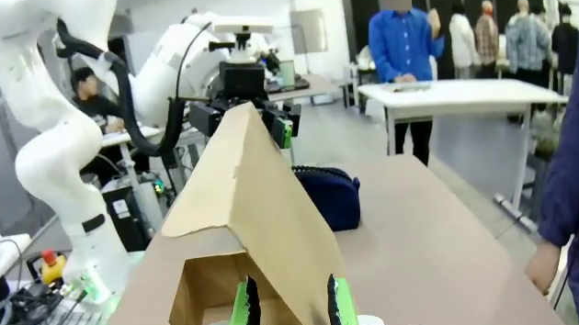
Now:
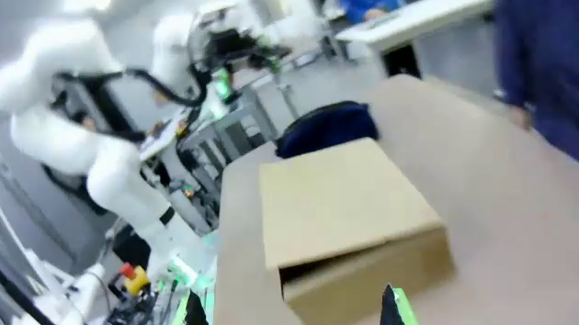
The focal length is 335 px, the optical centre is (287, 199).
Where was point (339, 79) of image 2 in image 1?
[347, 130]
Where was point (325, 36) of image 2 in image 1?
[350, 83]
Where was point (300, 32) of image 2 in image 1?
[328, 71]
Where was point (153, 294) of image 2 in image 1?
[61, 293]
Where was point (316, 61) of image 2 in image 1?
[333, 105]
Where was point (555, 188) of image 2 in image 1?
out of view
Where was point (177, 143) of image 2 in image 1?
[163, 137]
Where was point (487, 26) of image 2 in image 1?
[508, 126]
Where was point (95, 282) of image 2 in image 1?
[14, 252]
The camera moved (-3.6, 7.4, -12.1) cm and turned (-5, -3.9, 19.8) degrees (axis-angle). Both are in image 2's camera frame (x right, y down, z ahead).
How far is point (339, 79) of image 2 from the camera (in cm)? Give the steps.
Match in image 1: (347, 130)
Lens distortion: too large to triangulate
Estimated depth: about 391.6 cm
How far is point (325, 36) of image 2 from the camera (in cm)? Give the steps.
Match in image 1: (350, 83)
Lens distortion: too large to triangulate
Estimated depth: about 496.3 cm
